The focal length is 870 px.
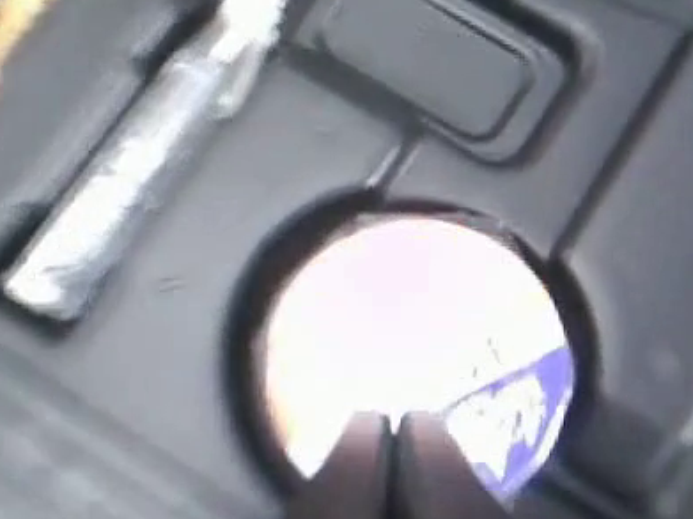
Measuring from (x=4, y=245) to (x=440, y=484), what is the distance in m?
0.089

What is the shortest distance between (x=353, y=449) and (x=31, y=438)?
0.066 meters

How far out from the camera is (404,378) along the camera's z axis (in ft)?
0.436

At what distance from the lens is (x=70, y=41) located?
0.486 feet

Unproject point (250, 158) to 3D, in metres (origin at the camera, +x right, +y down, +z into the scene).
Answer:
(-0.016, -0.017, 0.146)

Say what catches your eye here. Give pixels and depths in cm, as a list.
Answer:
- small tape roll (419, 344): 13.4 cm

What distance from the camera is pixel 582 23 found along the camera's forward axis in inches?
5.91

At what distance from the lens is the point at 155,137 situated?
14.2 cm

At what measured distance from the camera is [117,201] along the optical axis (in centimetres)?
14.1

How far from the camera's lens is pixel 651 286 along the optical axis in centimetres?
13.8

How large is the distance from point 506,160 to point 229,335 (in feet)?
0.179

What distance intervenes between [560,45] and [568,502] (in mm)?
77

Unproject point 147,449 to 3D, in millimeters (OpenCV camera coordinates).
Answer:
(-32, 30, 141)

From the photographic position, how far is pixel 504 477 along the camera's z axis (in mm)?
130

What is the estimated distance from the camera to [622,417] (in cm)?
13.5
